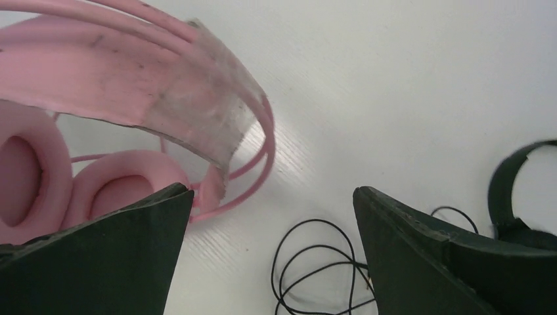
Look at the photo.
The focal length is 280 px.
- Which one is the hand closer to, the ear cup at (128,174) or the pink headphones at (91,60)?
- It's the pink headphones that's closer.
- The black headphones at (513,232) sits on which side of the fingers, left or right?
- Right, I think.
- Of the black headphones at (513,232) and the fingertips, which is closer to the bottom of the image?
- The black headphones at (513,232) is nearer the bottom of the image than the fingertips.
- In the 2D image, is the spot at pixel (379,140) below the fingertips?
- No.
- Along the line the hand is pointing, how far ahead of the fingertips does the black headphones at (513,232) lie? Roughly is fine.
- 4 centimeters or so.
